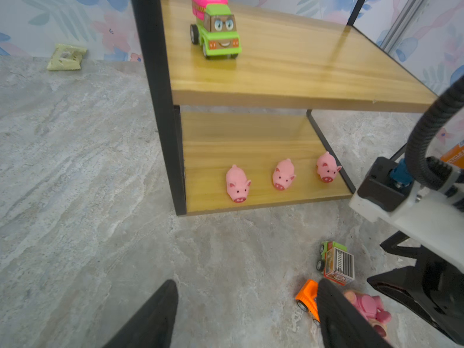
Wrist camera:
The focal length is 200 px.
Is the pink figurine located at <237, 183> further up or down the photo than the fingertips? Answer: up
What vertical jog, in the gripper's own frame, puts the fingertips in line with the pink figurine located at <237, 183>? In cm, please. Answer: 4.3 cm down
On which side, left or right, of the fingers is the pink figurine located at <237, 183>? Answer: left
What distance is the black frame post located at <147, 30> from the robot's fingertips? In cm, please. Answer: ~12.8 cm
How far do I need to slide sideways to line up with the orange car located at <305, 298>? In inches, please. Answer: 2.6 in right
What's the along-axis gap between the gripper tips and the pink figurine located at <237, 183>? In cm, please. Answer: ~17.6 cm
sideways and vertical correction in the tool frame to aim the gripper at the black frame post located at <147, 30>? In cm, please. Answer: 4.8 cm left; 10.4 cm up
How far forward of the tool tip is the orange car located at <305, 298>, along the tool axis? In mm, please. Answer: ~79 mm
